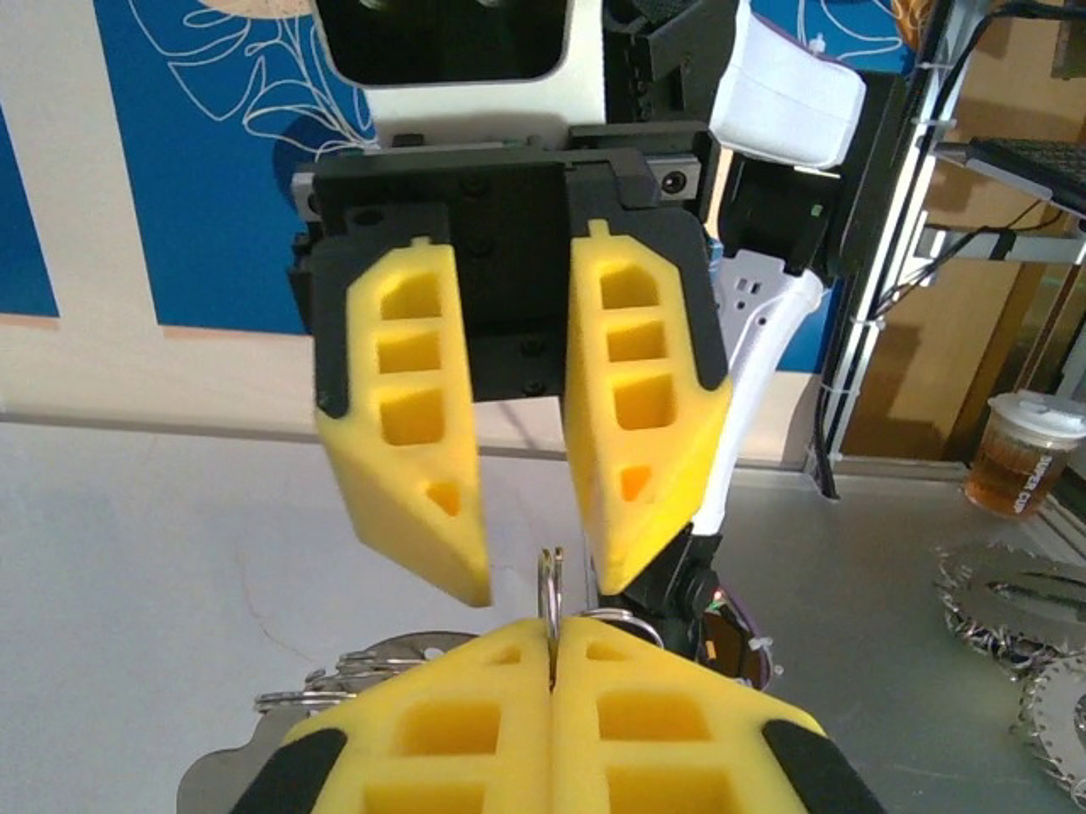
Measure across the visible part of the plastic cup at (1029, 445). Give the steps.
Real span ≈ 14.3 cm
Opposite edges: (1009, 516), (1044, 395)
Span in the image = √((1044 − 1009)² + (516 − 395)²) = 126 px
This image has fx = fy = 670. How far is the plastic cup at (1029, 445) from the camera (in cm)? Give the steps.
Distance = focal length × real span / span in the image = 670 × 14.3 / 126 = 76.0 cm
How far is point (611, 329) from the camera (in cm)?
11.9
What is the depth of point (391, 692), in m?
0.071
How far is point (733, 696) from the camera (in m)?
0.069
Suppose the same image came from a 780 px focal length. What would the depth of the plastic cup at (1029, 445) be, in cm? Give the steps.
Distance = focal length × real span / span in the image = 780 × 14.3 / 126 = 88.5 cm
